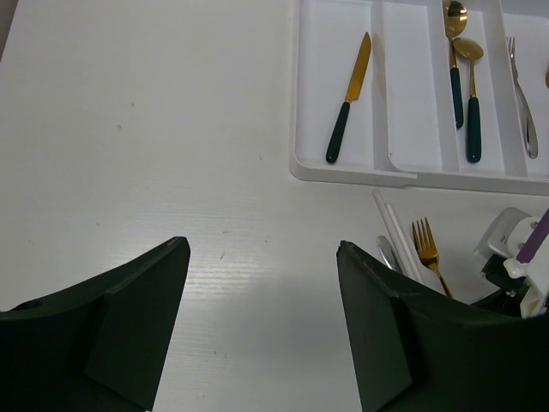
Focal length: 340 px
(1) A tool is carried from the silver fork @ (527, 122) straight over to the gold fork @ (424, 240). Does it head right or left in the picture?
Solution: left
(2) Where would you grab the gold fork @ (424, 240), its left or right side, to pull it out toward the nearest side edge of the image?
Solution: right
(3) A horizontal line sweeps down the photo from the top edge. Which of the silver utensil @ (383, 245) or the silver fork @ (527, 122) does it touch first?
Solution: the silver fork
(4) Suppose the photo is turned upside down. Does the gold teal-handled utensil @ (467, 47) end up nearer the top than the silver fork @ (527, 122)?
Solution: no
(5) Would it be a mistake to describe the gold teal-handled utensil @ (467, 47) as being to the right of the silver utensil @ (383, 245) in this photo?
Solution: no
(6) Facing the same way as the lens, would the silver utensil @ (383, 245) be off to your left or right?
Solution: right
